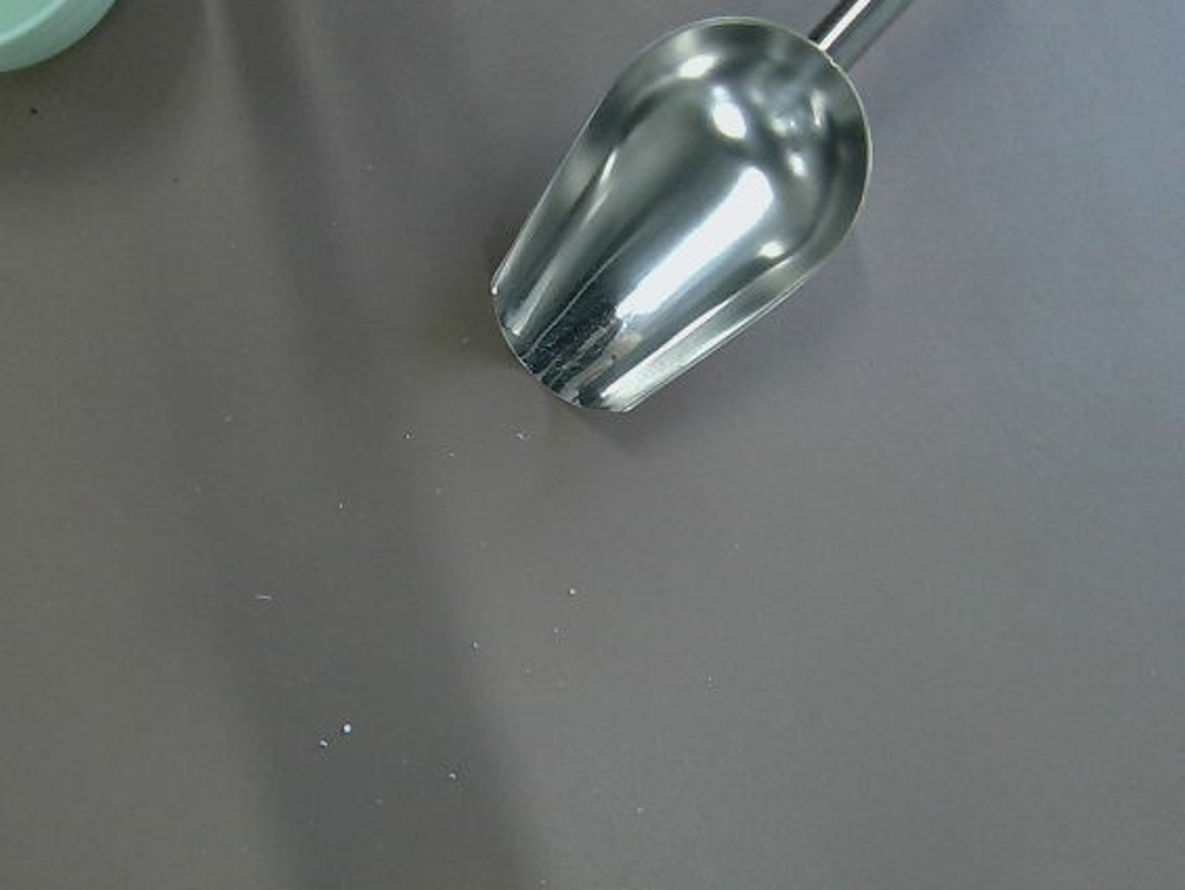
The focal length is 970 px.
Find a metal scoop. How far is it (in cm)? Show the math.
Position in the image: (686, 213)
Edges: (625, 67), (847, 229)
Span in the image = sqrt((847 - 625)^2 + (229 - 67)^2) = 275 px
Actual span: about 9.5 cm
Distance = focal length * actual span / span in the image = 970 * 9.5 / 275 = 33.5 cm
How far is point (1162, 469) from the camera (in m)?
0.36
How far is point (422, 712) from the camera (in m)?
0.38
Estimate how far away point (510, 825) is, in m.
0.37
